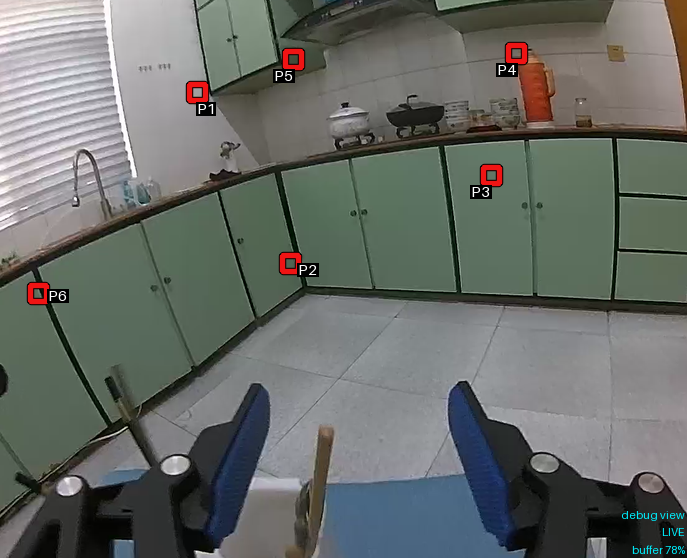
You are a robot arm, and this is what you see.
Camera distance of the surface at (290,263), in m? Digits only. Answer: 2.15
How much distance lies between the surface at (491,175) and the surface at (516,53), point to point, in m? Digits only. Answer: 0.81
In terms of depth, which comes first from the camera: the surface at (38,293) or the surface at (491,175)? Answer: surface at (38,293)
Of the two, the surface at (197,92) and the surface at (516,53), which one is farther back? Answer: surface at (197,92)
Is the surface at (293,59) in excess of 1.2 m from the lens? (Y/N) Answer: Y
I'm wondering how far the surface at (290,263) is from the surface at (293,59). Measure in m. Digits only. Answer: 1.18
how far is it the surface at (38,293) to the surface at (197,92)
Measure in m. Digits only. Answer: 1.65
